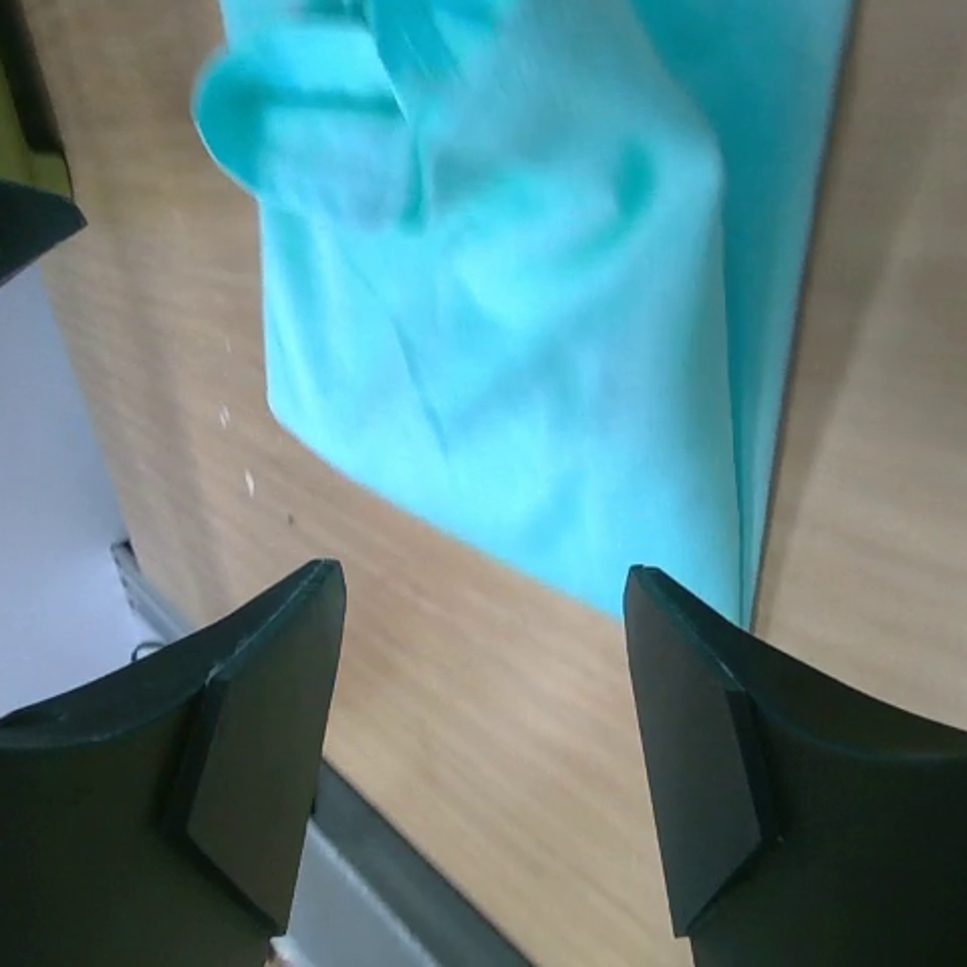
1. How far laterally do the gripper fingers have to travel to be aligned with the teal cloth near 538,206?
0.013 m right.
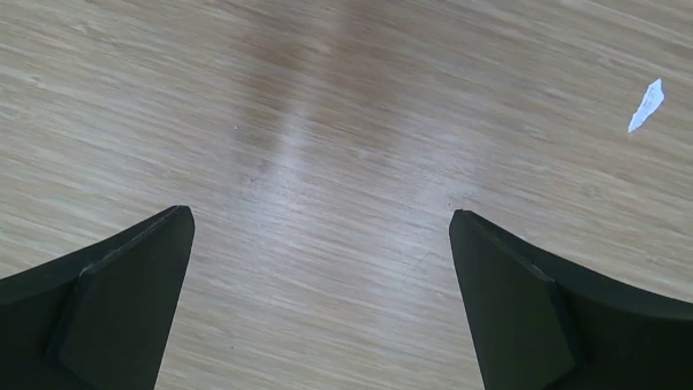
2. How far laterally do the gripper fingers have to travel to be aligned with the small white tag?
0.174 m right.
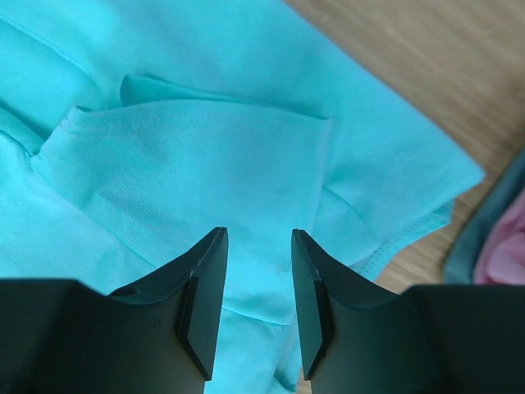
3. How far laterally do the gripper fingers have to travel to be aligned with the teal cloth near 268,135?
0.005 m right.
